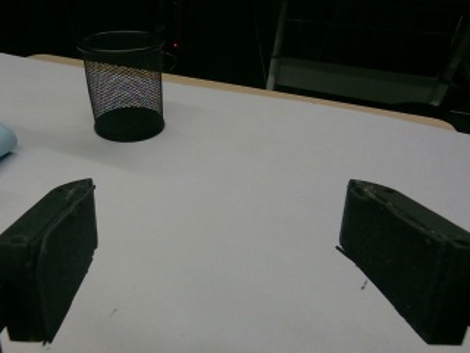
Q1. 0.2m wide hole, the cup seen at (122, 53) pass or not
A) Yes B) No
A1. A

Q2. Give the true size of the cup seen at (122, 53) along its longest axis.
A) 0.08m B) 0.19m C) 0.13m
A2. C

